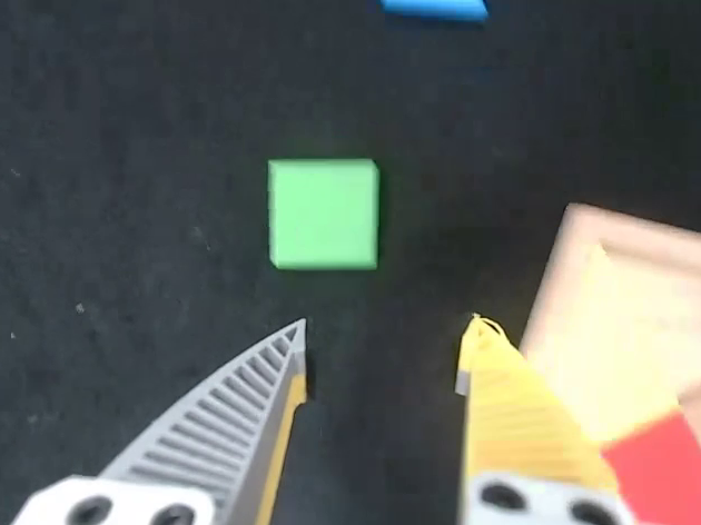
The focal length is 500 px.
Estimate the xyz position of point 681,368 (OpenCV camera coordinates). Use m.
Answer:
(0.120, 0.038, 0.187)

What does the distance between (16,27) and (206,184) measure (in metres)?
0.081

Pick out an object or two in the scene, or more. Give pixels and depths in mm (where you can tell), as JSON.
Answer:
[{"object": "tray", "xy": [555, 274], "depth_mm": 180}, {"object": "blue triangle", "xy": [433, 5]}, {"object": "green square", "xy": [324, 214], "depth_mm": 169}]

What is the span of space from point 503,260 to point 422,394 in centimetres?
5.7

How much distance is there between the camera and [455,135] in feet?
0.575

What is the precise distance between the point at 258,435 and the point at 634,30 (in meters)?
0.175

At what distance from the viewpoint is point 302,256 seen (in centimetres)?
17.1

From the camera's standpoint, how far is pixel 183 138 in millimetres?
173

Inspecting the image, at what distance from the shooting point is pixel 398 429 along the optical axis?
192mm

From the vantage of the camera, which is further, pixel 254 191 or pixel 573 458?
pixel 254 191

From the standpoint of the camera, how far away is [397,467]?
19.5 centimetres

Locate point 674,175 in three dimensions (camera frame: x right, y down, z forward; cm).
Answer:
(11.2, -3.0, 17.9)

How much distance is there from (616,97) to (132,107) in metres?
0.165

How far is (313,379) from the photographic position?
188mm

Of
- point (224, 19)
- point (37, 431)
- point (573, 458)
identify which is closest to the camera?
point (573, 458)

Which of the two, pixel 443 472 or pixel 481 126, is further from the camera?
pixel 443 472

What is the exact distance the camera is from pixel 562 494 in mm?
74

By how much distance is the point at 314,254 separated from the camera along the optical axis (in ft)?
0.560
